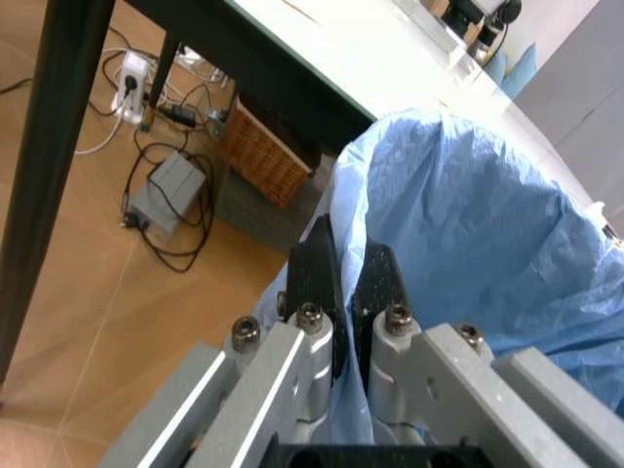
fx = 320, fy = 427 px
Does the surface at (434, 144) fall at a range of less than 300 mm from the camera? Yes
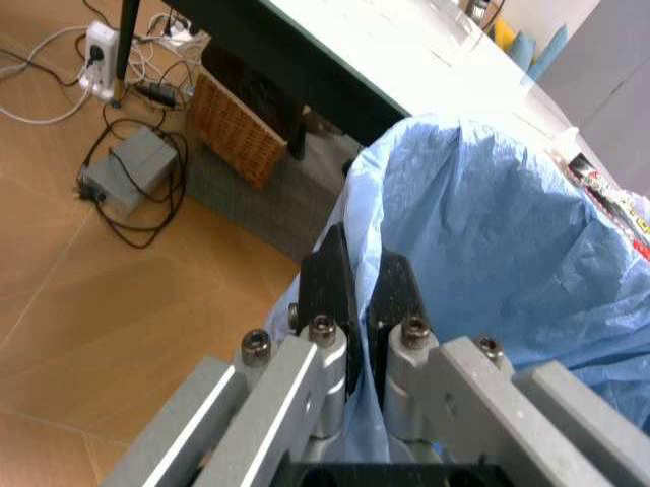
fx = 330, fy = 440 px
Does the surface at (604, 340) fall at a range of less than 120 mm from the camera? No
